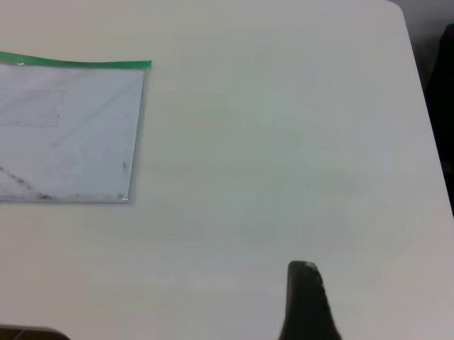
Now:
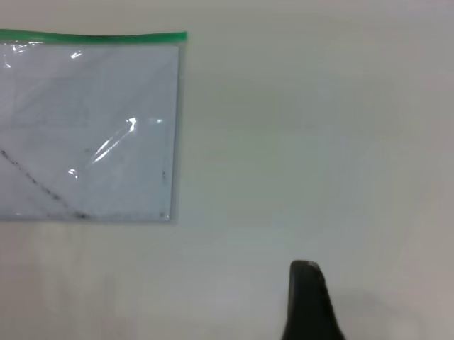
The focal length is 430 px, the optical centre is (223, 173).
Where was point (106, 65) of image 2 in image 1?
[79, 82]
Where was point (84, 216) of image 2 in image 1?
[46, 197]
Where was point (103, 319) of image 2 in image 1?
[54, 286]
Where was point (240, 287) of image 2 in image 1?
[189, 256]
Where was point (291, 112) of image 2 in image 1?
[237, 122]
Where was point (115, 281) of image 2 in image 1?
[70, 252]
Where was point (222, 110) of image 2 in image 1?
[179, 119]
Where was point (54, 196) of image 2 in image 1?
[18, 180]
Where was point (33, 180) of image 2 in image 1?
[1, 167]
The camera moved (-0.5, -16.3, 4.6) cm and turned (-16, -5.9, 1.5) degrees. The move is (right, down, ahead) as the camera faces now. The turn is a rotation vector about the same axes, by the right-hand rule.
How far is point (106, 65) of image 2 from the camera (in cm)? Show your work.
Same point in image 1: (79, 82)
Lens distortion: small
Without the rotation = (79, 82) rotated by (16, 5.9, -1.5) degrees = (111, -46)
Disparity in y = -46 − 65 = -111 px
Pixels from centre = -46 − 173 = -219 px
Depth = (focal length × move down − pixels from centre × move ahead) ÷ disparity = (430 × (-16.3) − (-219) × 4.6) ÷ (-111) = (-7009 − (-1007.4)) ÷ (-111) = -6001.6 ÷ (-111) = 54.1 cm
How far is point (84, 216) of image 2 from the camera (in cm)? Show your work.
Same point in image 1: (46, 197)
Lens distortion: small
Without the rotation = (46, 197) rotated by (16, 5.9, -1.5) degrees = (92, 81)
Disparity in y = 81 − 216 = -135 px
Pixels from centre = 81 − 173 = -92 px
Depth = (focal length × move down − pixels from centre × move ahead) ÷ disparity = (430 × (-16.3) − (-92) × 4.6) ÷ (-135) = (-7009 − (-423.2)) ÷ (-135) = -6585.8 ÷ (-135) = 48.8 cm
